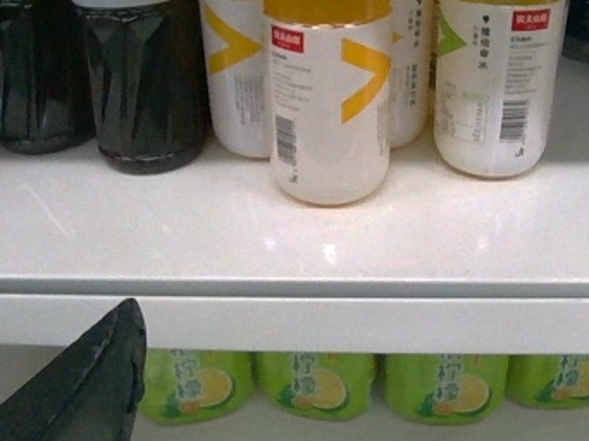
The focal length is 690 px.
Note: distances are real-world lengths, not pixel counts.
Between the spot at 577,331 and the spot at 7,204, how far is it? ~0.303 m
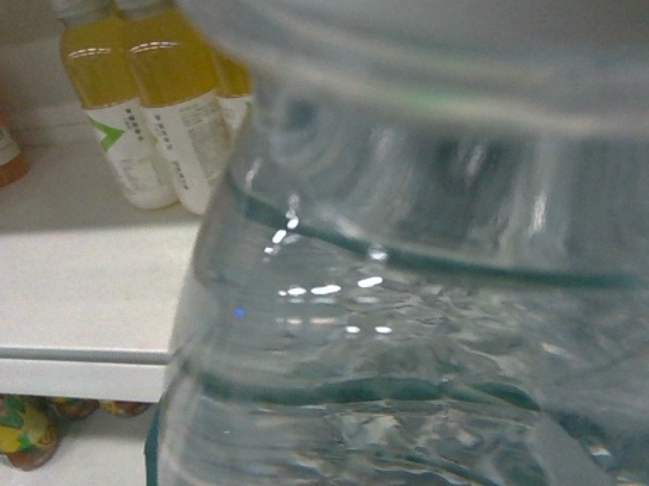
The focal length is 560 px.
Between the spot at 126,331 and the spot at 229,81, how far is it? ~0.177 m
